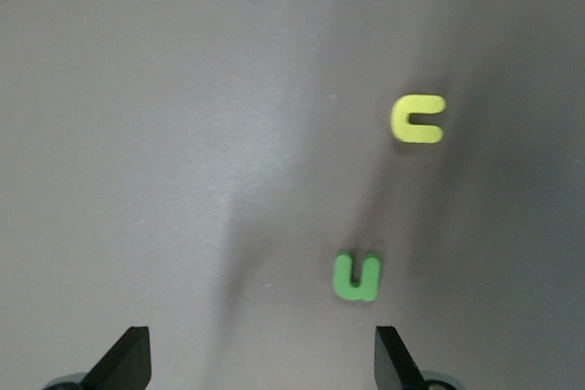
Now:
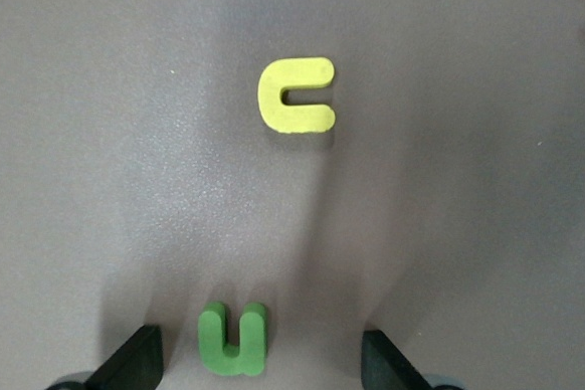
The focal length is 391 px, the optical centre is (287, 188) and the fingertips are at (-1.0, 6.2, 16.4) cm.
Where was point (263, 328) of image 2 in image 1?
[378, 270]
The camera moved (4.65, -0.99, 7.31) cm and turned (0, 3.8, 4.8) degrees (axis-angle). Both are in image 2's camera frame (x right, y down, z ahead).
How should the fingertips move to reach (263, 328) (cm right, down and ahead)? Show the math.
In image 1: (378, 270)
Lens distortion: small
Without the rotation = (378, 270) rotated by (0, -3.8, -4.8) degrees = (357, 262)
Parallax in x = 357 - 263 = 94 px
Pixels from centre = 357 - 287 = 70 px
Depth = (focal length * move right - pixels from centre * move ahead) / parallax = (391 * 4.65 - 70 * 7.31) / 94 = (1818.15 - 511.7) / 94 = 1306.45 / 94 = 13.9 cm
Right of the camera = (x - centre x) * depth / focal length = (263 - 287) * 13.9 / 391 = -0.9 cm
Down from the camera = (y - centre y) * depth / focal length = (328 - 188) * 13.9 / 391 = 5.0 cm
Offset = (right, down, depth) - fingertips = (-0.9, 5.0, 13.9) - (-1.0, 6.2, 16.4) = (0.1, -1.2, -2.5) cm
Is that point where the fingertips would close? maybe
